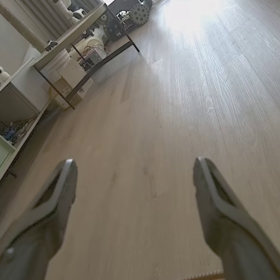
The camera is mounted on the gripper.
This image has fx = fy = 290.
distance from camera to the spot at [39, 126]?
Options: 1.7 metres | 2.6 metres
2.6 metres

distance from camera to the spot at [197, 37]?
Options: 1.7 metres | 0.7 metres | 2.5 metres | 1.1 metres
1.7 metres

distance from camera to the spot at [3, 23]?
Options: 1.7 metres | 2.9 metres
2.9 metres

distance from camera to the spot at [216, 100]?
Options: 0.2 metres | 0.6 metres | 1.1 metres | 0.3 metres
1.1 metres

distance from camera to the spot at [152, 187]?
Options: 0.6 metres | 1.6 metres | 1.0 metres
1.0 metres

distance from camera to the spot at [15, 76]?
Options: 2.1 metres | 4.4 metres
2.1 metres

